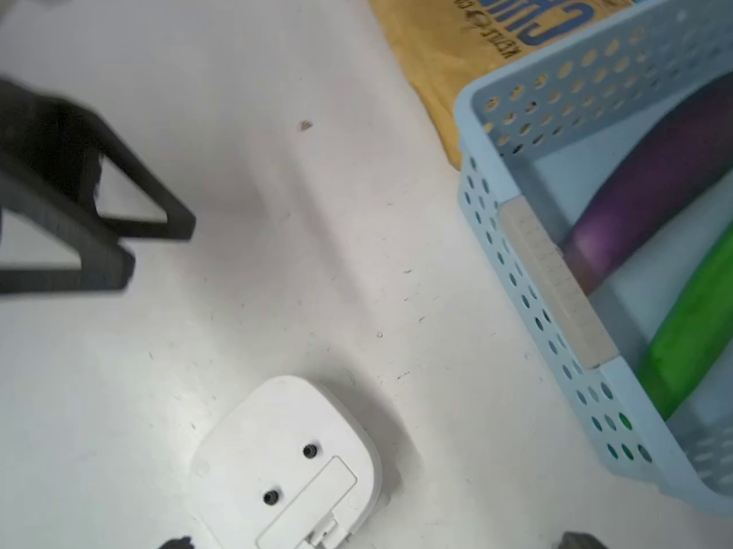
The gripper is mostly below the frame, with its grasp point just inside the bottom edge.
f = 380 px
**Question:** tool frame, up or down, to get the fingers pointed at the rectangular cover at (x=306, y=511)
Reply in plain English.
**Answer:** In the tool frame, pointing straight at the rectangular cover at (x=306, y=511) requires the gripper to move down.

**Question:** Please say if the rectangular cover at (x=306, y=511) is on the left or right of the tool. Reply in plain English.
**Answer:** Relative to my fingers, the rectangular cover at (x=306, y=511) is on my left.

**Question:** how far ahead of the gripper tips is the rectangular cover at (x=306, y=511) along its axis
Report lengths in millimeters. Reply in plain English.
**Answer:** Moving straight along its axis, the tool tip reaches the level of the rectangular cover at (x=306, y=511) after 72 mm.

